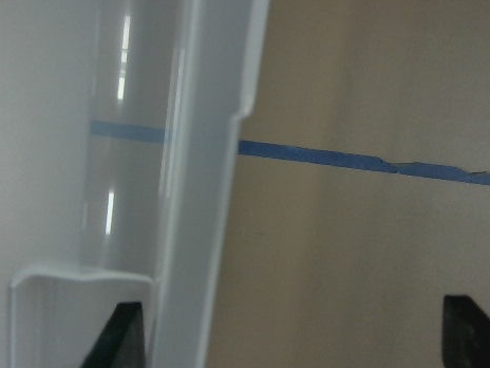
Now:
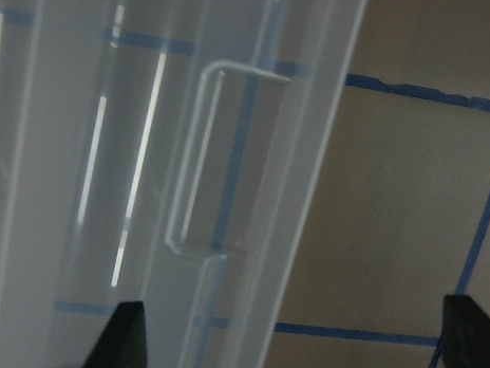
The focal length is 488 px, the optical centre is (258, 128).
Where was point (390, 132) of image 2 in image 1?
[399, 219]
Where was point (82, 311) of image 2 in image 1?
out of view
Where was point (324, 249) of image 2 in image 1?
[326, 349]
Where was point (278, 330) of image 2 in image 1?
out of view
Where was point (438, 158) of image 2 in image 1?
[462, 246]
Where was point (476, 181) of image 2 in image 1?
out of view
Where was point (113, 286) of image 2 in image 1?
out of view
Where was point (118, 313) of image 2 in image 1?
on the gripper
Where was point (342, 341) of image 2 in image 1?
out of view
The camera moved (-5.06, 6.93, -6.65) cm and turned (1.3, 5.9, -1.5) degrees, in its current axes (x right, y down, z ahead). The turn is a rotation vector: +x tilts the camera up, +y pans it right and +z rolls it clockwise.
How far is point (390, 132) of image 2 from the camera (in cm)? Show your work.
In image 1: (399, 219)
Lens distortion: small
With the camera's turn undone = (399, 219) rotated by (-1.3, -5.9, 1.5) degrees = (344, 231)
Shift in y = 231 - 132 = 99 px
Pixels from centre = 231 - 128 = 103 px
Depth = (focal length × move down - pixels from centre × move ahead) / shift = (488 × 6.93 - 103 × (-6.65)) / 99 = (3381.84 - (-684.95)) / 99 = 4066.79 / 99 = 41.1 cm
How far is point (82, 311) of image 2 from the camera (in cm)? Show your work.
In image 1: out of view, so can't triangulate
Depth ≈ 42.4 cm
